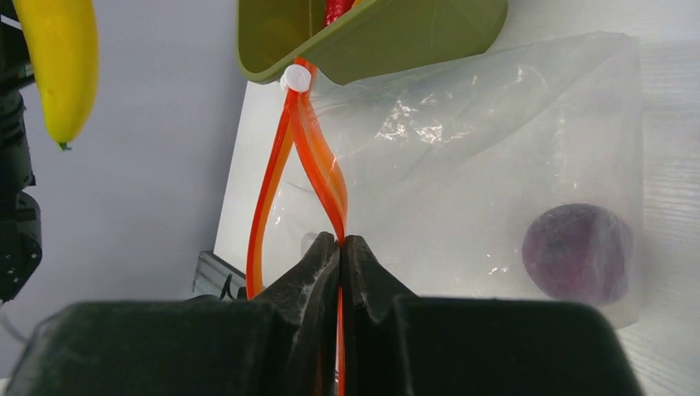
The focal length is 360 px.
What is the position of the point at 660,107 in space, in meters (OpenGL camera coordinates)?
(0.238, 0.067, -0.267)

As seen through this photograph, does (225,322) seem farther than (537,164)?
No

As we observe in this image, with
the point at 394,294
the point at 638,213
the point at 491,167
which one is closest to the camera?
the point at 394,294

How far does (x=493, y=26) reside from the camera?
34.3 cm

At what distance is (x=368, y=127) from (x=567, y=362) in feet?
1.350

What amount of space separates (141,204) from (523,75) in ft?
2.186

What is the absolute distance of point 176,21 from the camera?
63.6cm

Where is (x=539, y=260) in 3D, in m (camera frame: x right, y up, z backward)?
(0.169, -0.056, -0.311)

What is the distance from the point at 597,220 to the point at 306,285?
0.290m

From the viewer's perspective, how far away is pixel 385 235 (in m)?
0.414

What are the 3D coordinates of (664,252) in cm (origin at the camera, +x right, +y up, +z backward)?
(23.0, -4.0, -25.6)

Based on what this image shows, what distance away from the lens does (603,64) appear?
296 millimetres

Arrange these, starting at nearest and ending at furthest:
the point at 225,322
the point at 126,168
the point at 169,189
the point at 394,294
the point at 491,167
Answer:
the point at 225,322, the point at 394,294, the point at 491,167, the point at 126,168, the point at 169,189

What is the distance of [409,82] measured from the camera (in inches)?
16.37

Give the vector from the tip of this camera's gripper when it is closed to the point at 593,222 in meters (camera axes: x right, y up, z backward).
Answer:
(0.203, -0.003, -0.138)

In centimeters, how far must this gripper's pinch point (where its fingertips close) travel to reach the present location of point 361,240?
1.9

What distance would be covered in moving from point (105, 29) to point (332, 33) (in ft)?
1.644

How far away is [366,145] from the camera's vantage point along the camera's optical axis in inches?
16.86

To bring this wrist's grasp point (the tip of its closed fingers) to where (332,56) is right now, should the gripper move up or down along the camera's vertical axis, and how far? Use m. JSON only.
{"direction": "up", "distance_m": 0.146}

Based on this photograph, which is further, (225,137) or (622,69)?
(225,137)

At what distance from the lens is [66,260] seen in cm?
62.0

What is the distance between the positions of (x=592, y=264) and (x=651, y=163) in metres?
0.088

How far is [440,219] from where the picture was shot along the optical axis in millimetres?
383

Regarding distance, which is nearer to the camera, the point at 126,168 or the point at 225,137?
the point at 126,168

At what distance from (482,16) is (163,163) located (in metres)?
0.605

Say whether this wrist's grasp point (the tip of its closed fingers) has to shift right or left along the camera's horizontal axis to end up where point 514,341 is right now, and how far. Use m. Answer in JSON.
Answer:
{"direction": "right", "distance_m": 0.017}

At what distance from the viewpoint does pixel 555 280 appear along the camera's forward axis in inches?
11.82
